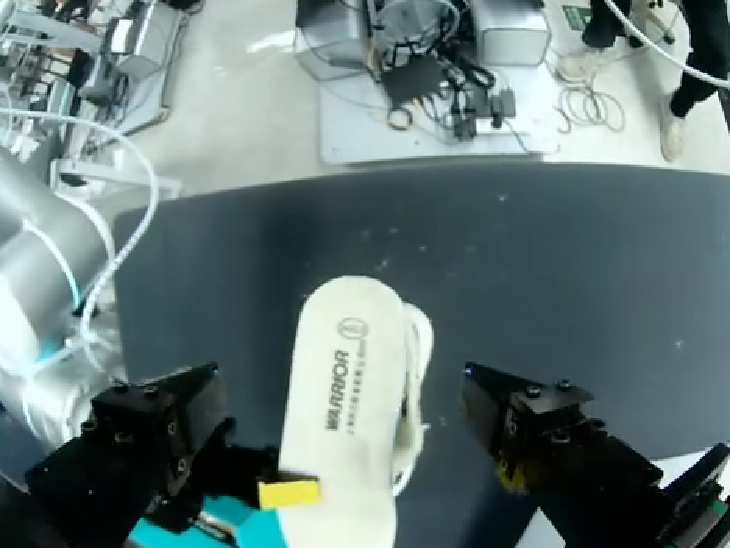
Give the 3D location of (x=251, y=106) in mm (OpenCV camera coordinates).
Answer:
(-479, -717, 1230)

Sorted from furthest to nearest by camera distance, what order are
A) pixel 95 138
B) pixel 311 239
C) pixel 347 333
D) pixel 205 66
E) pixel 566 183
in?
pixel 95 138 > pixel 205 66 > pixel 311 239 > pixel 566 183 > pixel 347 333

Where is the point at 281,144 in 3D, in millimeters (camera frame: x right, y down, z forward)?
(-323, -507, 1194)

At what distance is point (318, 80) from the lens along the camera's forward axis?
1.01 metres

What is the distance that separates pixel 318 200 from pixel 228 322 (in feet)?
0.71

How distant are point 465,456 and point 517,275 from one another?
0.748 ft

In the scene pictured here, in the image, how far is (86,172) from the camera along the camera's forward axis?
2.857ft

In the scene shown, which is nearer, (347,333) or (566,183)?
(347,333)

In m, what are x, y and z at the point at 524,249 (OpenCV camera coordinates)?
(0.170, -0.024, 0.321)

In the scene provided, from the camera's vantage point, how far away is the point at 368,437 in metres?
0.18

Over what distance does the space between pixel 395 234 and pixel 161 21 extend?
6.470 feet

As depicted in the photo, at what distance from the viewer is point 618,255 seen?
288 millimetres

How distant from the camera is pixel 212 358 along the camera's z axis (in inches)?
17.79

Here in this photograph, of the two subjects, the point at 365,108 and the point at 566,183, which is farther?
the point at 365,108

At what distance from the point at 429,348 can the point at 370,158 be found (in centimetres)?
81.0

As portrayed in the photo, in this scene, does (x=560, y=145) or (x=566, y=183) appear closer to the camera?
(x=566, y=183)

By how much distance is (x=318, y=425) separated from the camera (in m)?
0.19

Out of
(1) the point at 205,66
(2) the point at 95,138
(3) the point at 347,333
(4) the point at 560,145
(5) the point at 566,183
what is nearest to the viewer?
(3) the point at 347,333

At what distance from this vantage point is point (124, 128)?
55.47 inches

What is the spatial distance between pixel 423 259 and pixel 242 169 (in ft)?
3.75

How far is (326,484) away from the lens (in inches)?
7.20

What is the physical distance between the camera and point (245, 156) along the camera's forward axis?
1247 mm

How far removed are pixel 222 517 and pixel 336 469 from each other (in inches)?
9.82
